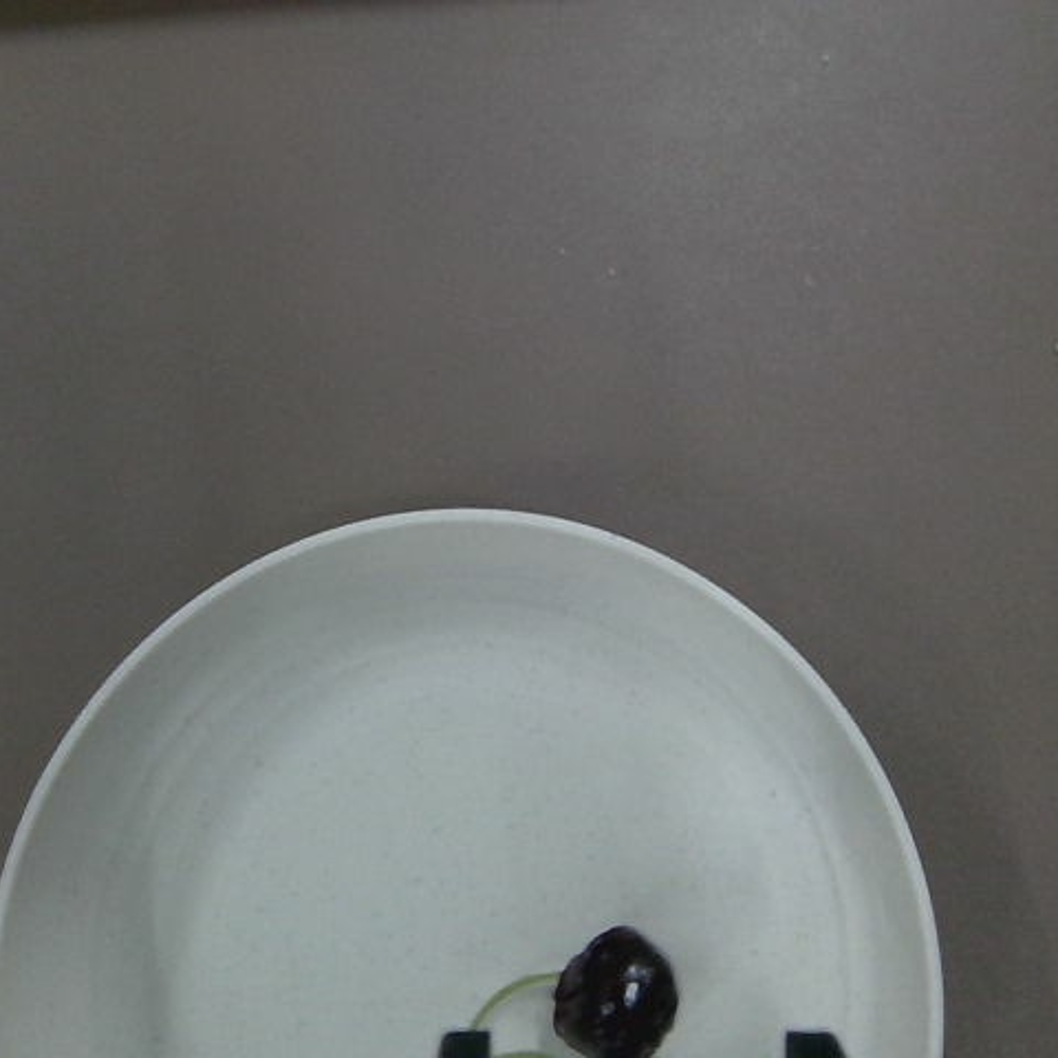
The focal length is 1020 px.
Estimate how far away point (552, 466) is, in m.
0.265
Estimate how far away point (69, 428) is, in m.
0.270
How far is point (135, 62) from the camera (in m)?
0.294
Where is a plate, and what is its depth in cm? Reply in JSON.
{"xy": [437, 748], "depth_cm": 24.5}
